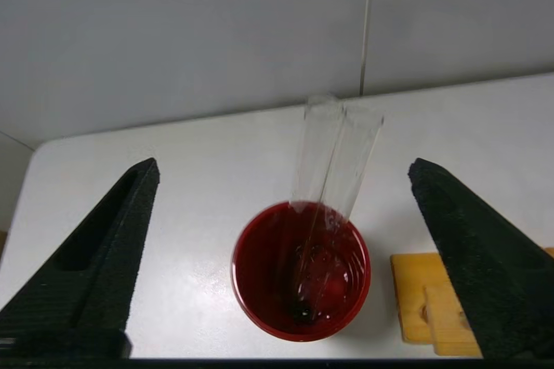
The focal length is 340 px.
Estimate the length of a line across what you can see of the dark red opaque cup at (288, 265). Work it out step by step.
True size ≈ 8.1 cm
Opposite edges: (239, 237), (361, 307)
Apparent size = sqrt((361 - 239)^2 + (307 - 237)^2) = 141 px
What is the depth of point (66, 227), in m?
0.359
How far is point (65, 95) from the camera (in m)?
0.337
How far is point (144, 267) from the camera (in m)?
0.320
